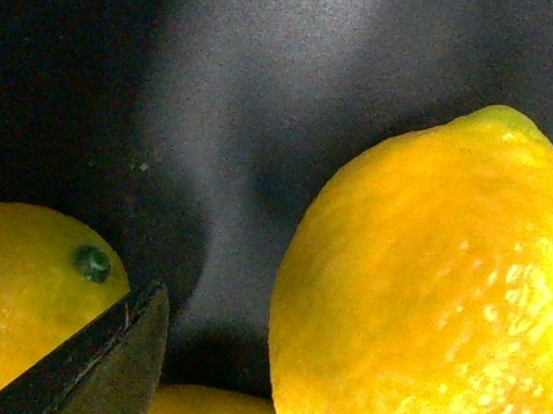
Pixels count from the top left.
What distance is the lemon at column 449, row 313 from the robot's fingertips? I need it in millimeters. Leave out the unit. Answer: 22
